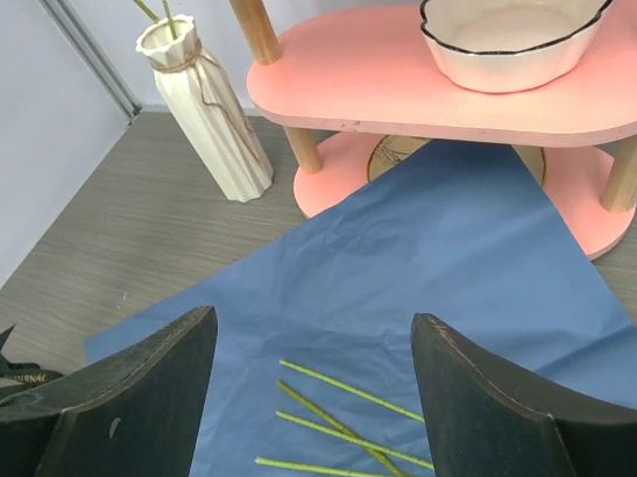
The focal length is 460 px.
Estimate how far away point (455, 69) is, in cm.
36.0
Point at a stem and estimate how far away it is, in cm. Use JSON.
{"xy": [171, 25], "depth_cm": 49.8}
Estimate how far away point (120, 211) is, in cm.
73.1
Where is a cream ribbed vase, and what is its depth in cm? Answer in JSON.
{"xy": [192, 82], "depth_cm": 50.4}
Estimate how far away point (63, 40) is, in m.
0.785
